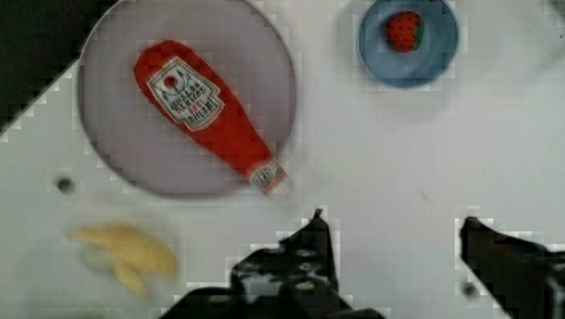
<question>Depth of the blue dish @ (x=409, y=70) from the viewer, in inches? Reply in plain English.</question>
<answer>Measured from the camera, the blue dish @ (x=409, y=70) is 21.1 inches away.</answer>
<question>Depth of the pale lilac plate @ (x=125, y=161) from the viewer, in inches? Reply in plain English.</question>
<answer>Measured from the camera, the pale lilac plate @ (x=125, y=161) is 21.8 inches away.</answer>
<question>Depth of the bare white worktop @ (x=450, y=147) from the viewer, in inches? Reply in plain English.</question>
<answer>Measured from the camera, the bare white worktop @ (x=450, y=147) is 22.0 inches away.</answer>
<question>Depth of the spot at (x=339, y=93) from the viewer, in inches? Reply in plain English.</question>
<answer>Measured from the camera, the spot at (x=339, y=93) is 21.9 inches away.</answer>
